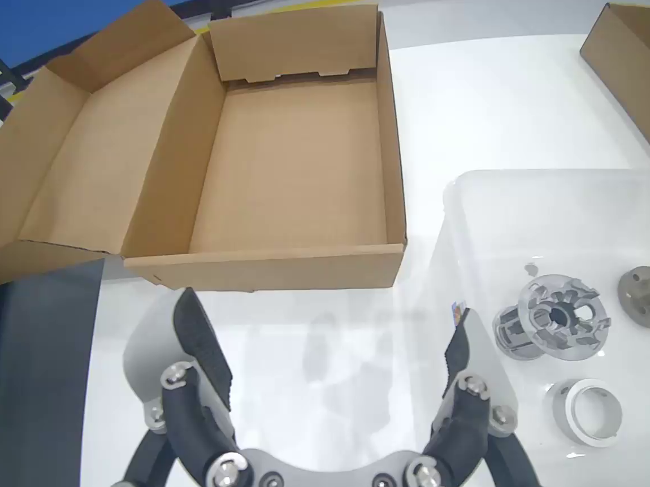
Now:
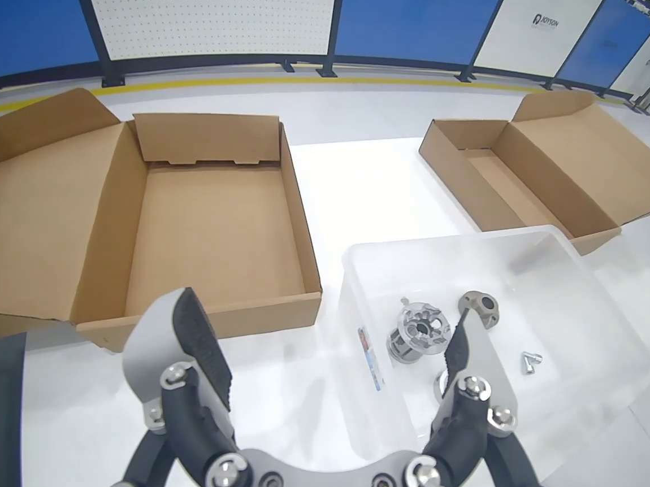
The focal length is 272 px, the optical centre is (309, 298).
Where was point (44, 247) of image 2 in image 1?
[113, 177]
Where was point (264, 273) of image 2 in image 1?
[340, 215]
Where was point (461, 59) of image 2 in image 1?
out of view
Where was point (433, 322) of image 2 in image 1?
[580, 310]
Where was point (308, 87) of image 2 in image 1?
out of view
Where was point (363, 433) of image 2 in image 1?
hidden
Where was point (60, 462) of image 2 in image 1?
[121, 388]
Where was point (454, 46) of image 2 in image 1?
out of view
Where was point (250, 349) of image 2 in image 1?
[310, 307]
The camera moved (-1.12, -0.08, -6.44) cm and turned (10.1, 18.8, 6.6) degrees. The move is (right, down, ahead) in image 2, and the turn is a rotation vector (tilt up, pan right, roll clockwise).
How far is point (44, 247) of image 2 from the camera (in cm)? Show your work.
Match in image 1: (113, 177)
Lens distortion: too large to triangulate
Depth ~ 26.3 cm
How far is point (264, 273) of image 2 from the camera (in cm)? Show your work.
Match in image 1: (340, 215)
Lens distortion: small
Corrected for the turn = (340, 215) rotated by (-10.1, -18.8, -6.6) degrees = (243, 267)
Disparity in x = 243 - 264 = -21 px
Pixels from centre = 243 - 309 = -66 px
Depth = (focal length * move right - pixels from centre * move ahead) / disparity = (272 * (-1.12) - (-66) * (-6.44)) / (-21) = (-304.64 - 425.04) / (-21) = -729.68 / (-21) = 34.7 cm
